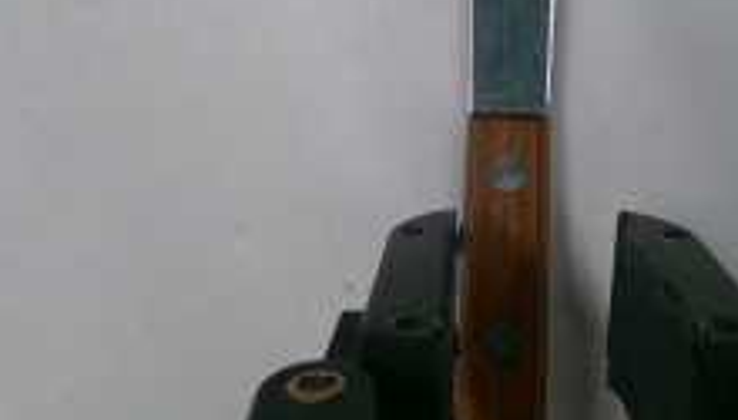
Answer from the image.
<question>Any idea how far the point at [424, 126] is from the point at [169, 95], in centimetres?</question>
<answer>4.5 cm</answer>
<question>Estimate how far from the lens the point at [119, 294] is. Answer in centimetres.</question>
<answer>13.2 cm</answer>
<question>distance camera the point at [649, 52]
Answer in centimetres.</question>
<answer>11.6 cm</answer>
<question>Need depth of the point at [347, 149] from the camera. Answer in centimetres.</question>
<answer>12.5 cm</answer>
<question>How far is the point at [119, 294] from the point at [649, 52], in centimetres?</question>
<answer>9.9 cm</answer>
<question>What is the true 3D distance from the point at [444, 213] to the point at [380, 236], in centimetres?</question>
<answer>1.4 cm</answer>
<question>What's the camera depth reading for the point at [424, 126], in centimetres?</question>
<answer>12.3 cm</answer>
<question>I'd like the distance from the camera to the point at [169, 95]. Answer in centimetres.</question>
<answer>13.2 cm</answer>
